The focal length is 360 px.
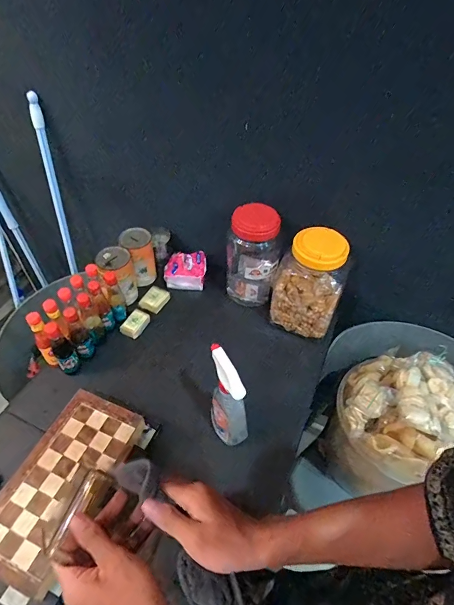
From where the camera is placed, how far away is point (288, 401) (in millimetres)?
1044

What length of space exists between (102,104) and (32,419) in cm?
77.2

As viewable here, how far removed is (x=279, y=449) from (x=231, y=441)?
373 millimetres

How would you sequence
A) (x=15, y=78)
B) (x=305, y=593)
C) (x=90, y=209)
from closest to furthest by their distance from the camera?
(x=305, y=593) < (x=15, y=78) < (x=90, y=209)

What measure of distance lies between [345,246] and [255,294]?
26.4 cm

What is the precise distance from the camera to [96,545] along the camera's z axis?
0.35 metres

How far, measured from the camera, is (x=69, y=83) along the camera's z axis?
3.012 ft

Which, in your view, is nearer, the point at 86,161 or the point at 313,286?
the point at 313,286

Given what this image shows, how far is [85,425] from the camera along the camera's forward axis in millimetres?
658

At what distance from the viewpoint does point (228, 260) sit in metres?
0.92

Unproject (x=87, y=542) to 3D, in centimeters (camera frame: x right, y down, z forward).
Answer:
(-13.5, 23.2, 34.9)

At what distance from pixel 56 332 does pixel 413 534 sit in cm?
66.0

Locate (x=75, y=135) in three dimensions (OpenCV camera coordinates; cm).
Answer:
(-43.4, -47.8, 103.3)

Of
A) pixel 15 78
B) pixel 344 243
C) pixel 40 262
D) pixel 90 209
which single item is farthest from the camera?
pixel 40 262

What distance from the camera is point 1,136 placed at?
3.564 feet

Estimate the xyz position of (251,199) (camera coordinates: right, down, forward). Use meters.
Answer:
(0.055, -0.236, 0.830)

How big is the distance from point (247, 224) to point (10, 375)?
654 millimetres

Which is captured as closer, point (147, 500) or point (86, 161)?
point (147, 500)

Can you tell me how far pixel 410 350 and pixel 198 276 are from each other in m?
0.58

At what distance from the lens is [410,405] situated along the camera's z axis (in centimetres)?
68.9

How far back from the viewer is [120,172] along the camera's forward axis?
106.6 cm

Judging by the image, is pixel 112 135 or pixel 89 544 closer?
pixel 89 544

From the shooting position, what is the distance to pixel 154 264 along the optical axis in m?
0.99
